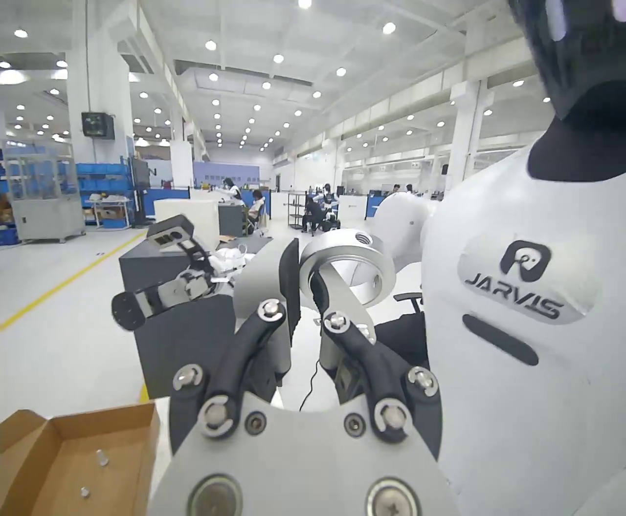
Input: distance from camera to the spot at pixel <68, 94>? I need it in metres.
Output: 4.210 m
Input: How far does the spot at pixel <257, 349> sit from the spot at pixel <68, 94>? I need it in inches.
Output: 282.3 in
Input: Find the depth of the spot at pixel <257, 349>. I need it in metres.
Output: 0.080 m
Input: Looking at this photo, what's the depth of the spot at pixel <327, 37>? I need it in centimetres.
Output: 499.3 cm
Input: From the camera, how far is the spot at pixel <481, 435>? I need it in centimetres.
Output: 24.1 cm
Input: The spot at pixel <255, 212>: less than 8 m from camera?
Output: Yes
